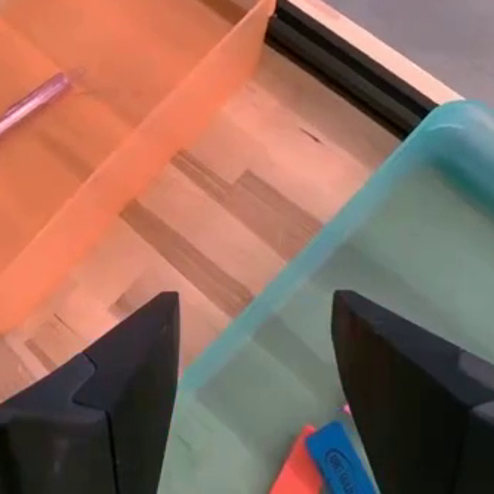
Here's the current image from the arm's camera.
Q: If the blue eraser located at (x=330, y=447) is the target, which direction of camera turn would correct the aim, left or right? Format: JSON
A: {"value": "right"}
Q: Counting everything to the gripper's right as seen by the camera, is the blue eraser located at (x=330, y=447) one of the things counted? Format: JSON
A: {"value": "yes"}
